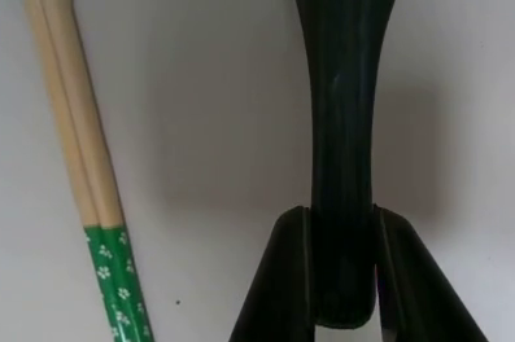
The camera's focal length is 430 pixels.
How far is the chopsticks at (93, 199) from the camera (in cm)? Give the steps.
Physical size ~ 1.7 cm
Edge pixels: (76, 204), (118, 194)
Size in the image = sqrt((118 - 76)**2 + (204 - 194)**2) = 43 px
Distance from the camera = focal length * physical size / size in the image = 430 * 1.7 / 43 = 17.0 cm
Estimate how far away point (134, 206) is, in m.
0.173
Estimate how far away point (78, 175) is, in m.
0.165
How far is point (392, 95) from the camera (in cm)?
15.6
